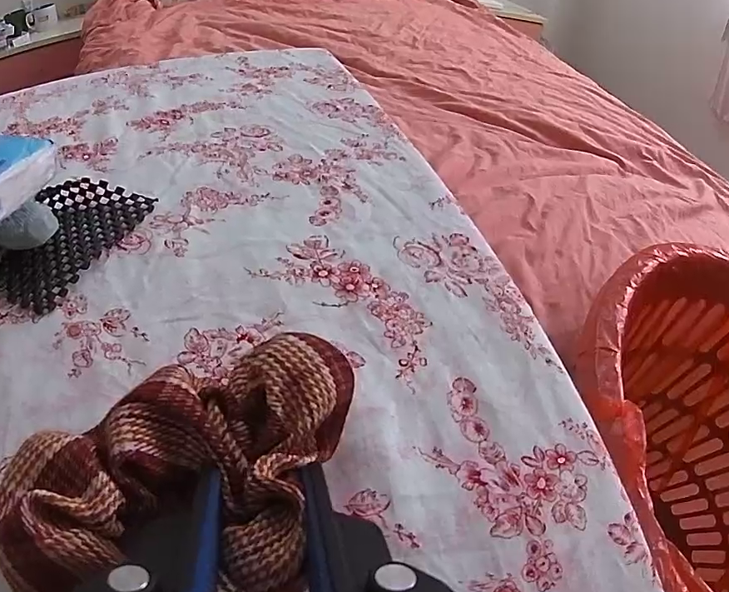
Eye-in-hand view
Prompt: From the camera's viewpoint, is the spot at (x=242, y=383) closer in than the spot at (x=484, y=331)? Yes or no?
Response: yes

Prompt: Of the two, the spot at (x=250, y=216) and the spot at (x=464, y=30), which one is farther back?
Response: spot at (x=464, y=30)

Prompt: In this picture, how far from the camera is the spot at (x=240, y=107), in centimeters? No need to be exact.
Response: 30

